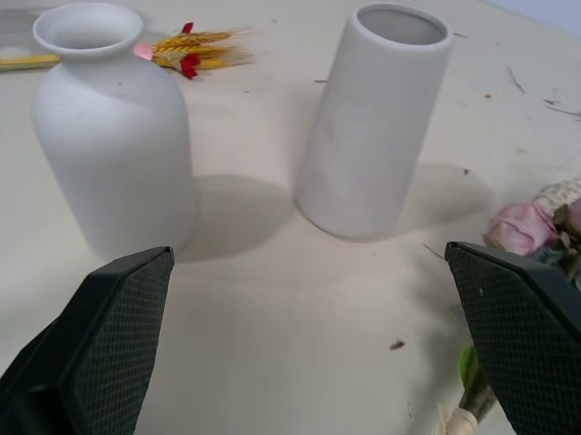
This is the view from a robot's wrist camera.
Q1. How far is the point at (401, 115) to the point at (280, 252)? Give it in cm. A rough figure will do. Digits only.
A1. 12

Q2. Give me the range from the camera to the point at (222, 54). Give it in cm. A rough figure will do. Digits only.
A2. 42

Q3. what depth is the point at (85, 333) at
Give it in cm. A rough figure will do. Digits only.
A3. 6

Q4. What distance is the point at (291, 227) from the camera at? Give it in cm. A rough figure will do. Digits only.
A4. 29

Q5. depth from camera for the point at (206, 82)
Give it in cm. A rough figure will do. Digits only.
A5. 40

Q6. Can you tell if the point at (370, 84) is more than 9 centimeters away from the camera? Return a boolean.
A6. true

